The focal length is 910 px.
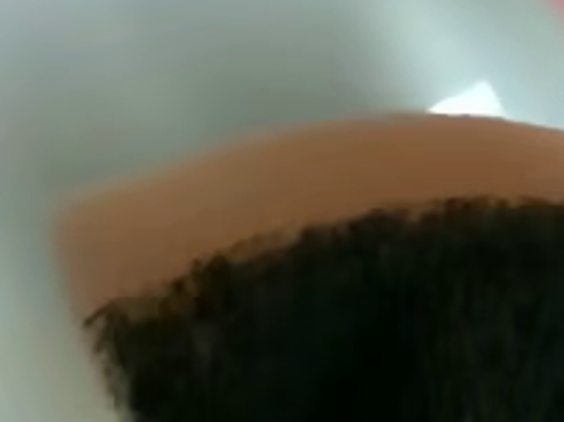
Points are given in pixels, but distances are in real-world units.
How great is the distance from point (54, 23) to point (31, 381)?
0.051 m

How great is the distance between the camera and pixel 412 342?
0.229 ft

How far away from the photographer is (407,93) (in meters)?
0.167

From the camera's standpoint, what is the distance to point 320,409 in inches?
2.81

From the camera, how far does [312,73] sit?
6.11 inches

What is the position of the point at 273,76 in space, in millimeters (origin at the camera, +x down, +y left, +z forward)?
(-22, 1, 151)

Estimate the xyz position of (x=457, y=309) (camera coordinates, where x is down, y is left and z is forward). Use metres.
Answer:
(0.008, -0.014, 0.070)

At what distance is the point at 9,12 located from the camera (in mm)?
129

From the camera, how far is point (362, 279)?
0.069 m

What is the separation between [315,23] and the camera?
15.4 centimetres

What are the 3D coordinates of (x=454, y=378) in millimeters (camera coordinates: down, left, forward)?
(13, -14, 70)

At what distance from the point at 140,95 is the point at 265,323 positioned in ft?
0.251

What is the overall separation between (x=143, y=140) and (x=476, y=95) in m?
0.070

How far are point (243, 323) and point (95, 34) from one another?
76 millimetres

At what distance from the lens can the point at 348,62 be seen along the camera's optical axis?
0.159m

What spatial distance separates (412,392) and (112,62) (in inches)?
3.25

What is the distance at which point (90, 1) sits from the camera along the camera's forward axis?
0.134m
